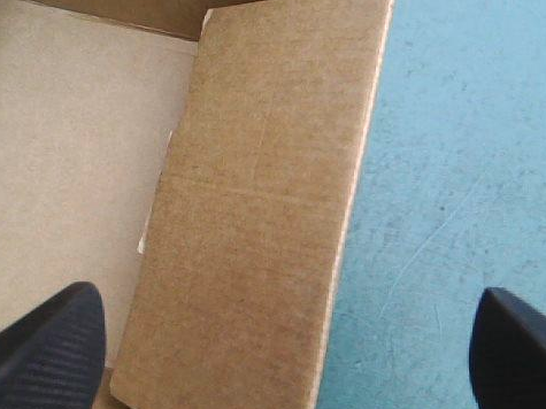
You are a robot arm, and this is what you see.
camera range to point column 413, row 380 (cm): 29
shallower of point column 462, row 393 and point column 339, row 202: point column 339, row 202
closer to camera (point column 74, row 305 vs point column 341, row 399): point column 74, row 305
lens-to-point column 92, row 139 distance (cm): 31
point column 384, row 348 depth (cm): 29
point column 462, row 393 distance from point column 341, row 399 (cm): 6
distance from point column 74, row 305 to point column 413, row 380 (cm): 22
